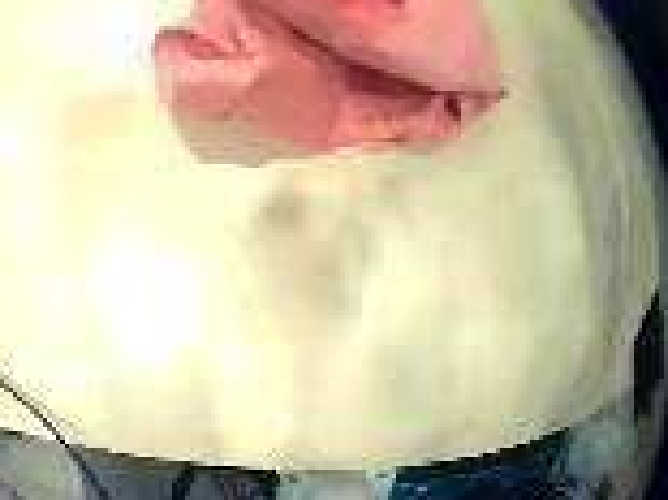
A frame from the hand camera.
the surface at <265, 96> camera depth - 18.4 cm
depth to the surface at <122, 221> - 24.0 cm
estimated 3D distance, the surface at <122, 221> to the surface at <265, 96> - 16.2 cm
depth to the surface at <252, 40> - 16.1 cm
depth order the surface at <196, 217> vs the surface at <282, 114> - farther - the surface at <196, 217>
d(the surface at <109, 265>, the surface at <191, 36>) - 21.2 cm
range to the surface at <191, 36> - 23.3 cm
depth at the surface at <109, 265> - 23.9 cm
